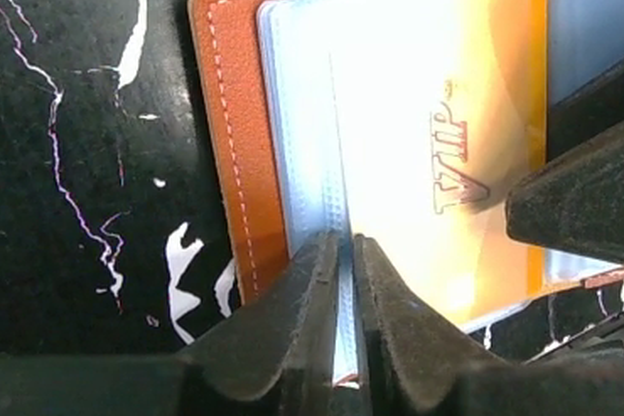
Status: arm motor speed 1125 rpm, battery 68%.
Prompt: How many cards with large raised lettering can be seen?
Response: One card with large raised lettering can be seen.

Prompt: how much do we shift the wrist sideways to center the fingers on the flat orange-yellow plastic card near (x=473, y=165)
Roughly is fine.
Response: Maybe 0.03 m right.

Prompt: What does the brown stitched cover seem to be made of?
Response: Leather

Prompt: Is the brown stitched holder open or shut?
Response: The holder is open.

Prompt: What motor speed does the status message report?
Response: 1125 rpm

